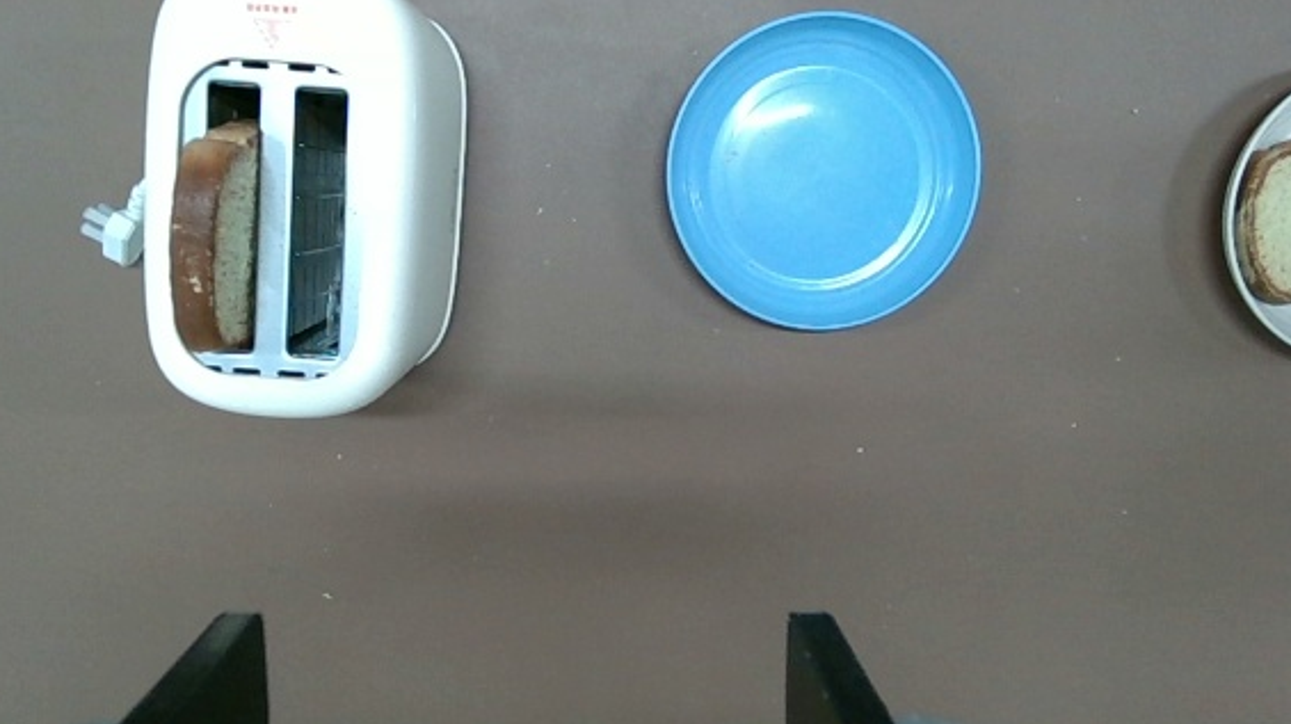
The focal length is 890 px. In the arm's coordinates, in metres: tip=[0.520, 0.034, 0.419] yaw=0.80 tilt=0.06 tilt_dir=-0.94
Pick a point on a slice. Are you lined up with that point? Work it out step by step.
Slice: at (215, 197)
Going straight down, the gripper lands at: (577, 295)
Gap right in the picture ≈ -0.147 m
Gap up in the picture ≈ 0.076 m
Picture right, in the arm's axes = (cos(yaw), sin(yaw)) = (cos(0.80), sin(0.80)) = (0.697, 0.717)
Picture up, in the arm's axes = (-sin(yaw), cos(yaw)) = (-0.717, 0.697)
Move = gap right × picture right + gap up × picture up = -0.147 × (0.697, 0.717) + 0.076 × (-0.717, 0.697) = (-0.157, -0.052) m
Goal = tip + move = (0.520, 0.034) + (-0.157, -0.052) = (0.363, -0.018) m
Length of the move = √((-0.157)² + (-0.052)²) = 0.165 m
Lined up (within 0.02 m)? 0.165 ≥ 0.02, so no
